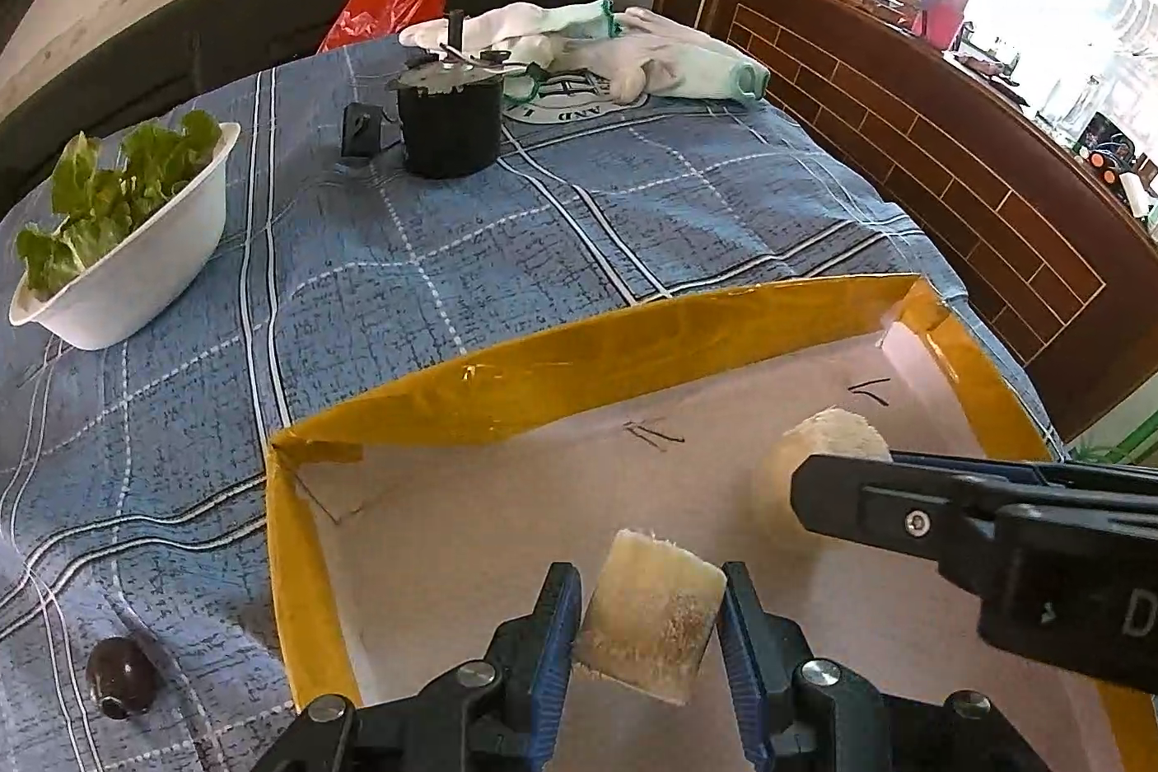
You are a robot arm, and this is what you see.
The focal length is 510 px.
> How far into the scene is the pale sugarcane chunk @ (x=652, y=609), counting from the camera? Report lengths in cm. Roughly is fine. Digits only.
10
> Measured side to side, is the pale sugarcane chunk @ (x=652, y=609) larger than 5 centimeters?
No
